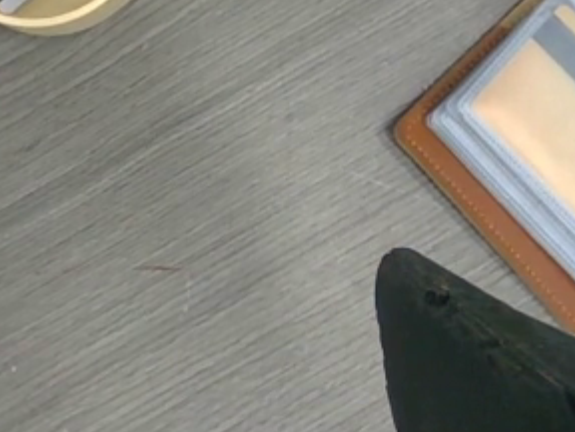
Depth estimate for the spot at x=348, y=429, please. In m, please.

0.332 metres

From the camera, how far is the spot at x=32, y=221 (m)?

0.310 metres

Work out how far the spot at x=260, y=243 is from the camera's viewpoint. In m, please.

0.321 metres

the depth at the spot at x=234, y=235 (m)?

0.320 metres

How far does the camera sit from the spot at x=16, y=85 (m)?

0.305 metres

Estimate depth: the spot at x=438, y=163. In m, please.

0.317 metres

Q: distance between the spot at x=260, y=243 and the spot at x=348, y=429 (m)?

0.076 metres

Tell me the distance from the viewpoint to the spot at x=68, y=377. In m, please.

0.317 metres

